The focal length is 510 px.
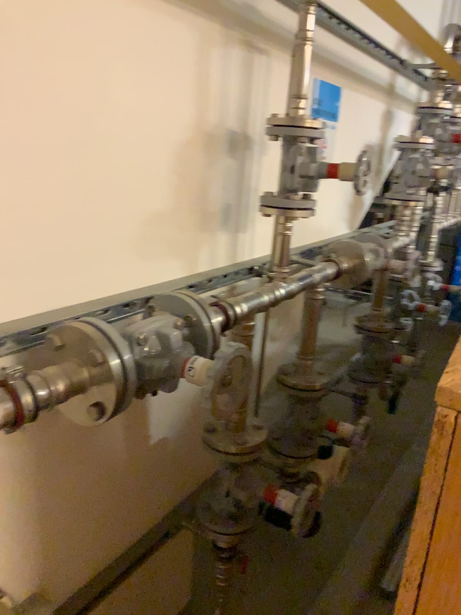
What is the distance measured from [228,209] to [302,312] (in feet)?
2.00

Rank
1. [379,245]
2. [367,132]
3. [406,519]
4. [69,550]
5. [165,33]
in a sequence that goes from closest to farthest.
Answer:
[165,33] < [69,550] < [379,245] < [367,132] < [406,519]

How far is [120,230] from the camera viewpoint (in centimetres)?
105

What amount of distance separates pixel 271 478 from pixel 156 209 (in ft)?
2.42

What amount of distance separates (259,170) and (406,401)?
2414 mm

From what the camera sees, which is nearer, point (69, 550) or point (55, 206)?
point (55, 206)

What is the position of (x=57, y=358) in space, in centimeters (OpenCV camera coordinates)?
(-28, 9, 82)

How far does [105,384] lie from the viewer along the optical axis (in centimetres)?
76

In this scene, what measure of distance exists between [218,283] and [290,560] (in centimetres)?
137

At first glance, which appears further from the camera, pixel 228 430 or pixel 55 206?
pixel 228 430

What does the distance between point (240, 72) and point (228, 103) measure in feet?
0.31

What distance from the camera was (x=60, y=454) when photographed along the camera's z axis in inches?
41.1

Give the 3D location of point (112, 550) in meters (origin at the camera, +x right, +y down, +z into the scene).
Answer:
(-0.29, 0.61, 1.26)

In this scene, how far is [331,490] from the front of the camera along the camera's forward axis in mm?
2469

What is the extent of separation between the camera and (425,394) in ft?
11.1

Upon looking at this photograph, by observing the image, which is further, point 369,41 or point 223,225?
point 369,41

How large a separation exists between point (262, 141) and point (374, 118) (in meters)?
0.91

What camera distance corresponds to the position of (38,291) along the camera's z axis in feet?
3.01

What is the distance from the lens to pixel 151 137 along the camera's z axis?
1.07 meters

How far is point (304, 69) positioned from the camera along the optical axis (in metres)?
1.17

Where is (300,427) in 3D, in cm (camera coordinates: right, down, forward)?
(23, 41, 165)

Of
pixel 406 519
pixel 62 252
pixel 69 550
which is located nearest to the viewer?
pixel 62 252

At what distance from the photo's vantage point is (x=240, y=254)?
4.81 feet
